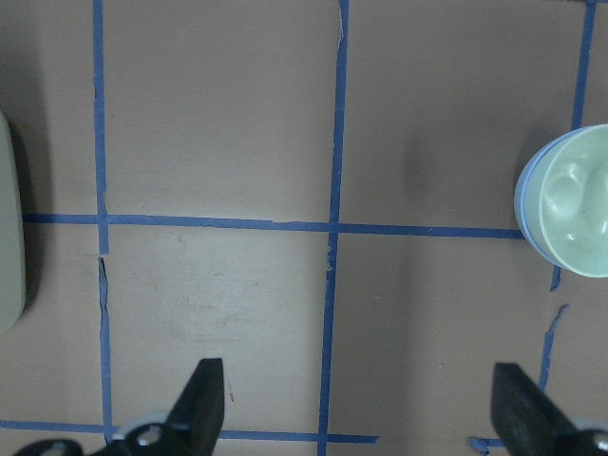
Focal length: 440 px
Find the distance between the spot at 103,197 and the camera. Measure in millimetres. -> 464 millimetres
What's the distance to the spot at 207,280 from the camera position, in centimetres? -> 47.6 centimetres
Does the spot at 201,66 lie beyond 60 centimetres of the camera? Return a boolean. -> false
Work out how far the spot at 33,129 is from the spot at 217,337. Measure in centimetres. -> 29.0 centimetres
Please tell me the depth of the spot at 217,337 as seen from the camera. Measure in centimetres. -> 48.6 centimetres
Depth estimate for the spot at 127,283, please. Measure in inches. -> 18.8 inches
